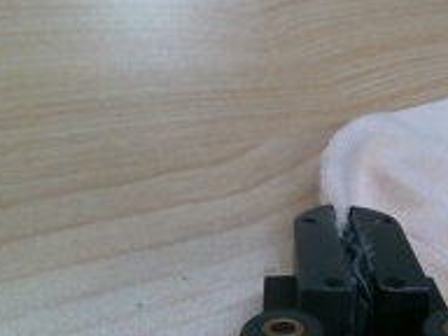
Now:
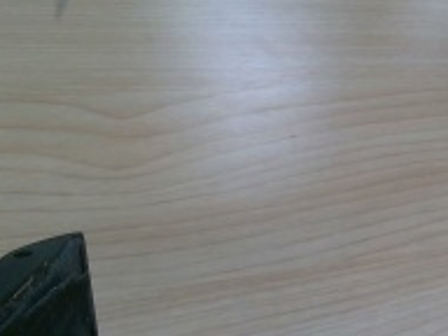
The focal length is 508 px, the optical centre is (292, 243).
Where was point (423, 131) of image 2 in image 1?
out of view
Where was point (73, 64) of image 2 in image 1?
out of view
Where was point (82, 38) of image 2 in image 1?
out of view
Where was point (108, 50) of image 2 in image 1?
out of view
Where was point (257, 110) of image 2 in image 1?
out of view
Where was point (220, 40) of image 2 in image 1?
out of view
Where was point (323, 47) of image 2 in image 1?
out of view
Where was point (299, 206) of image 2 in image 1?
out of view
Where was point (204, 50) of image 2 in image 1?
out of view
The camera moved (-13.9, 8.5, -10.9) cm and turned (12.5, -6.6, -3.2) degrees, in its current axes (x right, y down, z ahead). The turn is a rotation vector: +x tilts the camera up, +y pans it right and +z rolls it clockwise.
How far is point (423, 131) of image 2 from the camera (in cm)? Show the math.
Match in image 1: out of view, so can't triangulate
Estimated depth ≈ 19.8 cm
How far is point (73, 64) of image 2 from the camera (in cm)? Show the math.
Match in image 1: out of view, so can't triangulate
Estimated depth ≈ 18.9 cm
